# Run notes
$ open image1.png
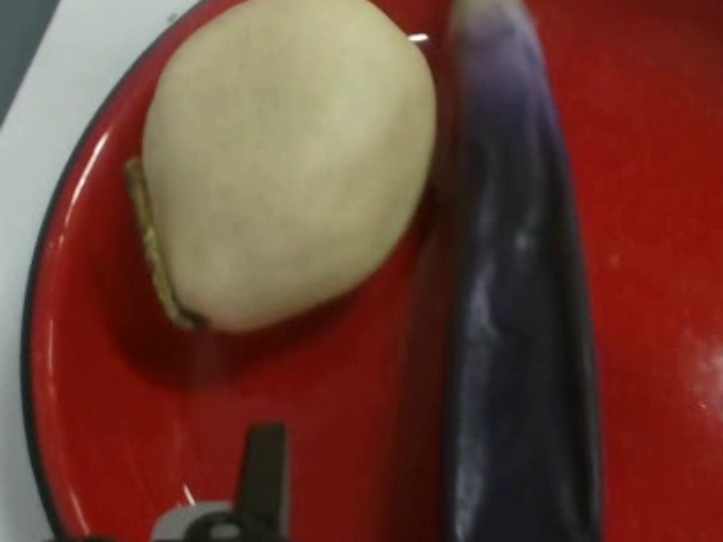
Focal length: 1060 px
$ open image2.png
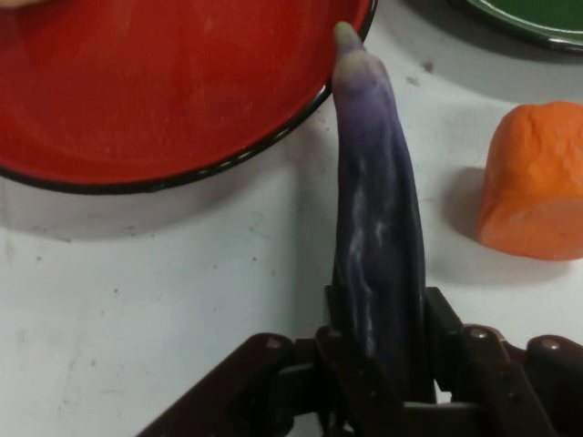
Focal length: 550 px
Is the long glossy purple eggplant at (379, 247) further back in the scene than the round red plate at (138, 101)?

Nope

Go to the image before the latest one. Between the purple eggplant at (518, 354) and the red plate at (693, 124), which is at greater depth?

The more distant is the red plate.

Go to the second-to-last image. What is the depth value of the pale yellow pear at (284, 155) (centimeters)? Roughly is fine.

Depth: 25 centimeters.

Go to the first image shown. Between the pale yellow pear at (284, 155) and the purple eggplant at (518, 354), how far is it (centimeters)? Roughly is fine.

Roughly 7 centimeters.

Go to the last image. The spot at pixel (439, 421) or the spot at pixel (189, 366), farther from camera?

The spot at pixel (189, 366) lies farther out.

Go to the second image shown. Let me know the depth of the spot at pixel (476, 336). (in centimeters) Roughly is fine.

Somewhere near 13 centimeters.

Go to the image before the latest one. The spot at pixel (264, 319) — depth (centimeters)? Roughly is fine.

About 27 centimeters.

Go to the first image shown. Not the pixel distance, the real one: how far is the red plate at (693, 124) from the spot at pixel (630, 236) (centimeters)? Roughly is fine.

roughly 4 centimeters

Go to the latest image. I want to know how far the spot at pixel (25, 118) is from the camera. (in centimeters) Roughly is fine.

28 centimeters.

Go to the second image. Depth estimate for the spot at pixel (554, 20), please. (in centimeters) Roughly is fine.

It's 29 centimeters away.

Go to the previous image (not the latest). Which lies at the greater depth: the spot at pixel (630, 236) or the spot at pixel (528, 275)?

It would be the spot at pixel (630, 236).

